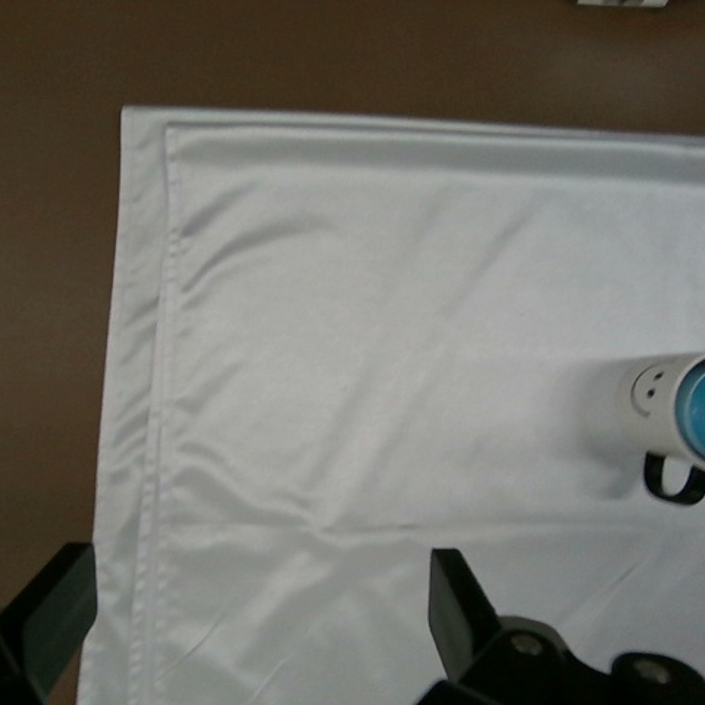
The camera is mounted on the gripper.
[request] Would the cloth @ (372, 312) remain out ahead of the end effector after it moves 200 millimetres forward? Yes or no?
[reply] yes
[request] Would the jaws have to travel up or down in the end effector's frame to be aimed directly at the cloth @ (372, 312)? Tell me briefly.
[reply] Shift up.
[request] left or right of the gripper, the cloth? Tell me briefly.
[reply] Right, that's it.
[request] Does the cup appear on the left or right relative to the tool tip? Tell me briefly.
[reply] Easy: right.
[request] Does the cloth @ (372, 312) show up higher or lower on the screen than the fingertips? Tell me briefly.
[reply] In the picture, the cloth @ (372, 312) appears higher than the fingertips.
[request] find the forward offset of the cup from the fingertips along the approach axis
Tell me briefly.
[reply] 250 millimetres more.
